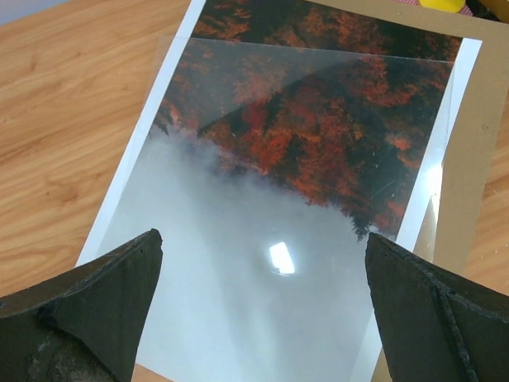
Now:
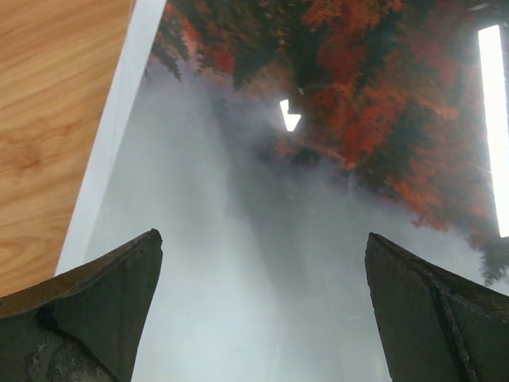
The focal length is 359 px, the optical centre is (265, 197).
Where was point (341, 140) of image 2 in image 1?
[258, 159]
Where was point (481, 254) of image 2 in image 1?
[351, 219]
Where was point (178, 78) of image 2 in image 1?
[167, 134]
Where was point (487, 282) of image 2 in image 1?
[360, 237]
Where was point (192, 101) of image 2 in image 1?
[174, 145]
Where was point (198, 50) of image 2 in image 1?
[178, 119]
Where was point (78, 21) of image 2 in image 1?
[113, 117]
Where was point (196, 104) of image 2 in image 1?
[176, 147]
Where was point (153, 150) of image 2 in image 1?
[150, 175]
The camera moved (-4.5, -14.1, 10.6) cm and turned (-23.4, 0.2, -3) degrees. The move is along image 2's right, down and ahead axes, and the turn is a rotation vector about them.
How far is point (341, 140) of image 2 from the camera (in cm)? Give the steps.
In image 1: (258, 159)
Lens distortion: small
Without the rotation = (258, 159) rotated by (23.4, -0.2, 3) degrees = (262, -6)
Parallax in y = -6 - 140 = -146 px
Pixels from centre = -6 - 197 = -203 px
Depth = (focal length * move down - pixels from centre * move ahead) / parallax = (359 * (-14.1) - (-203) * 10.6) / (-146) = (-5061.9 - (-2151.8)) / (-146) = -2910.1 / (-146) = 19.9 cm
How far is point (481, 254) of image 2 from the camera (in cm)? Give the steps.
In image 1: (351, 219)
Lens distortion: small
Without the rotation = (351, 219) rotated by (23.4, -0.2, 3) degrees = (357, 72)
Parallax in y = 72 - 254 = -182 px
Pixels from centre = 72 - 197 = -125 px
Depth = (focal length * move down - pixels from centre * move ahead) / parallax = (359 * (-14.1) - (-125) * 10.6) / (-182) = (-5061.9 - (-1325)) / (-182) = -3736.9 / (-182) = 20.5 cm
